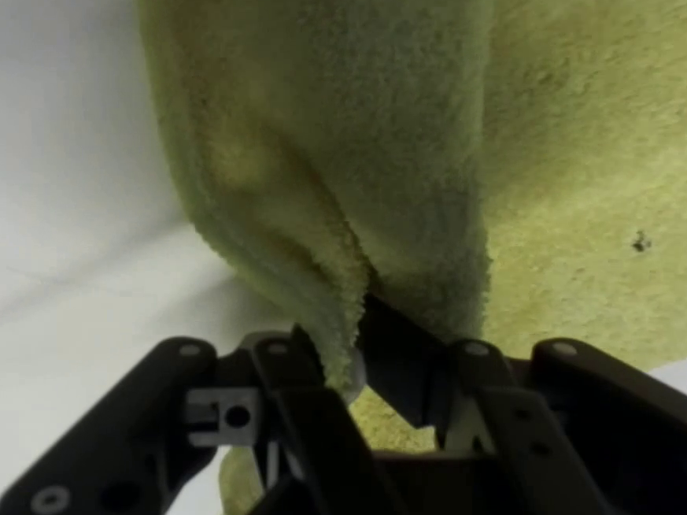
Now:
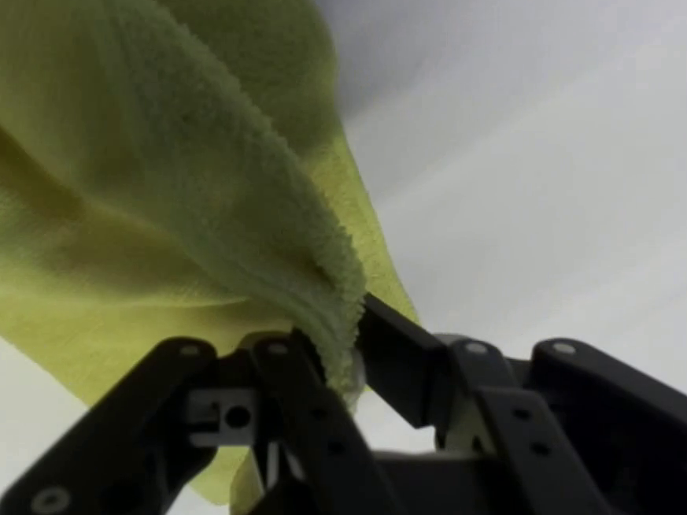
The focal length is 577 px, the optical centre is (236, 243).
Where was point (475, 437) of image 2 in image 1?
on the gripper
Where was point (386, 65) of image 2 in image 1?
out of view
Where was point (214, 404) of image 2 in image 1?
on the gripper
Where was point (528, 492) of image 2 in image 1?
on the gripper
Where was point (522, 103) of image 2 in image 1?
out of view
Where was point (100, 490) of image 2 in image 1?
on the gripper
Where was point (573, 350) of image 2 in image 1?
on the gripper
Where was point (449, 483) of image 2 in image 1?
on the gripper
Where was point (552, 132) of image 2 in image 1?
out of view
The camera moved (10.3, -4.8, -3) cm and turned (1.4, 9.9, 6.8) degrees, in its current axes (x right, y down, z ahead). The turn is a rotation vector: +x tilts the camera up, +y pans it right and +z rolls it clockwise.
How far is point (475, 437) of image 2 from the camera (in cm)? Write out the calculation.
In image 1: it moves with the camera, so can't triangulate
Depth ≈ 9.1 cm
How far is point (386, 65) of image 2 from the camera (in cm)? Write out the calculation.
In image 1: out of view, so can't triangulate
Depth ≈ 19.7 cm
